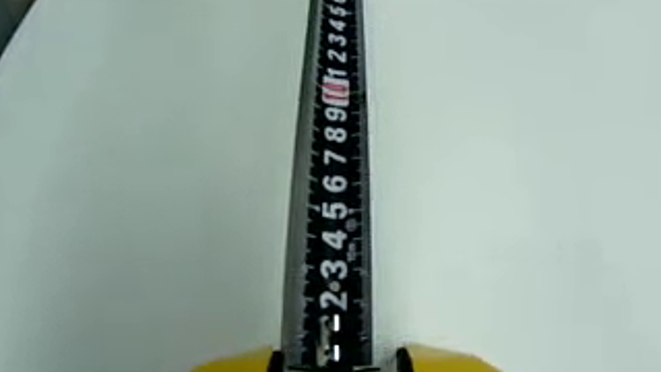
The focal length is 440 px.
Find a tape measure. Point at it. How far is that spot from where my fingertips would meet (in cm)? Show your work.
Where the fingertips would meet: pixel (357, 368), depth: about 12.5 cm
Tape measure: pixel (327, 323), depth: about 12.5 cm
Ahead = object depth - fingertip depth = 12.5 - 12.5 = 0.0 cm
Right of the fingertips: about -0.9 cm
Down from the fingertips: about -1.6 cm
Total distance = sqrt(ahead^2 + right^2 + down^2) = sqrt(0.0^2 + (-0.9)^2 + (-1.6)^2) = 1.8 cm
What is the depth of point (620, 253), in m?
0.15
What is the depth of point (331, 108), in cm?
16.3
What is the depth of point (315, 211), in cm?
14.2
